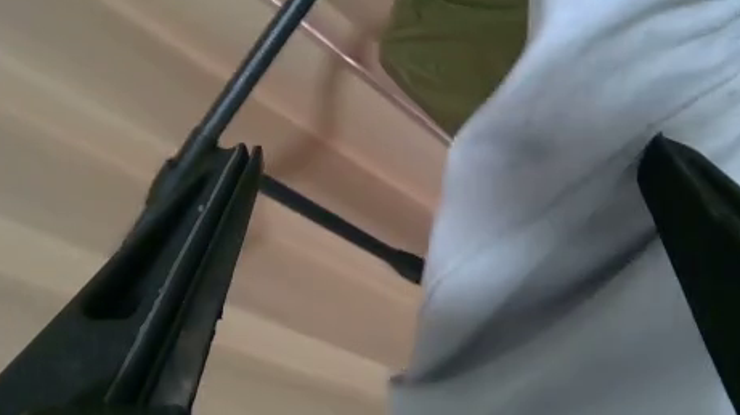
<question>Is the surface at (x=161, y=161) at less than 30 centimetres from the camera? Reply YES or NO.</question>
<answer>NO.</answer>
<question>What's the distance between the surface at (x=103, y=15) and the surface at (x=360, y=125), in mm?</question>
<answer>Around 315 millimetres, point to point.</answer>
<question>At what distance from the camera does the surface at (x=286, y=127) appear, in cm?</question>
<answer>It's about 67.9 centimetres away.</answer>
